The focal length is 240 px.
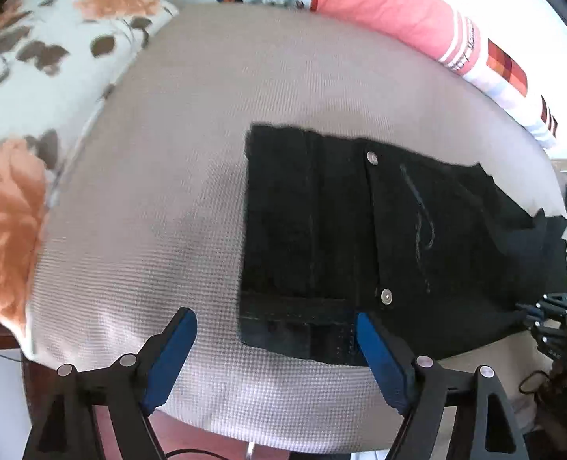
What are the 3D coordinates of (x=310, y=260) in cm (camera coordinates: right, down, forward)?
(1.8, 2.0, 16.0)

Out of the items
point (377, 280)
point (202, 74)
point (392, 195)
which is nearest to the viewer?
point (377, 280)

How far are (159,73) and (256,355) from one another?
340mm

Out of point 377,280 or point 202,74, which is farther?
point 202,74

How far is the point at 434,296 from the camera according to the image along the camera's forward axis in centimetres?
17.8

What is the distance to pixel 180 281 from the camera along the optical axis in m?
0.173

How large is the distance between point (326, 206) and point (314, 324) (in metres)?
0.087

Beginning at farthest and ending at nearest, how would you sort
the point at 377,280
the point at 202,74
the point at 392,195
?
the point at 202,74, the point at 392,195, the point at 377,280

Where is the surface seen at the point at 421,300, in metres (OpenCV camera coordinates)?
(0.117, 0.057, 0.174)

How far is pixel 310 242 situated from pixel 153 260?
0.404 ft

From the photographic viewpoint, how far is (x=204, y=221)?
0.624 feet

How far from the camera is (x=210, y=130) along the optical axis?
216mm

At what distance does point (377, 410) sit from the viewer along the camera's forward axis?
16.0cm

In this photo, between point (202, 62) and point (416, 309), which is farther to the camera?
point (202, 62)

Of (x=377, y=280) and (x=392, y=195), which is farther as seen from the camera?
(x=392, y=195)

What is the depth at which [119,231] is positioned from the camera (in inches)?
6.88

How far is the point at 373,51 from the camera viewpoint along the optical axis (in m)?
0.318

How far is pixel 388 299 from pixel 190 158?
0.207 metres

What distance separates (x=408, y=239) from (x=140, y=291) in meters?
0.224

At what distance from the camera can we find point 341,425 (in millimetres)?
153

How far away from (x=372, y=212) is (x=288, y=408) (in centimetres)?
17.2

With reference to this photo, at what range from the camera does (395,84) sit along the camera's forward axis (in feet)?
0.963

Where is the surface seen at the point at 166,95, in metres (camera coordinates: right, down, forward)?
(-0.132, -0.158, 0.224)
